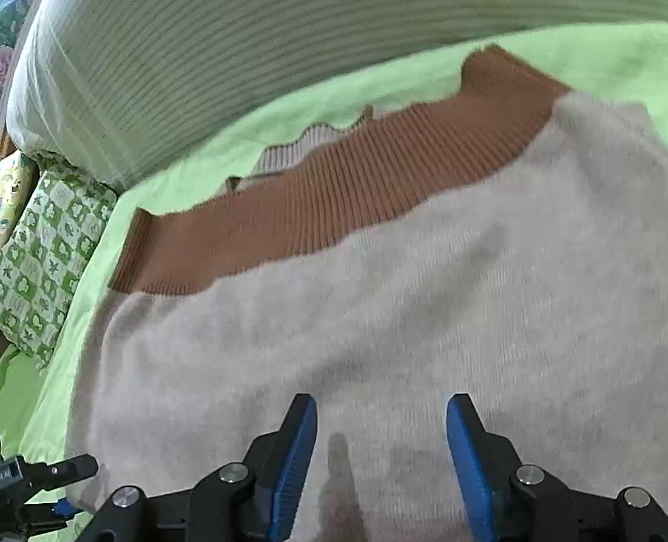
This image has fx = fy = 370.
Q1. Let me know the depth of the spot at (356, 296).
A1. 7.4 in

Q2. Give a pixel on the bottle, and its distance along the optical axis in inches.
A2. I'd need a view that shows the bottle, and this one doesn't.

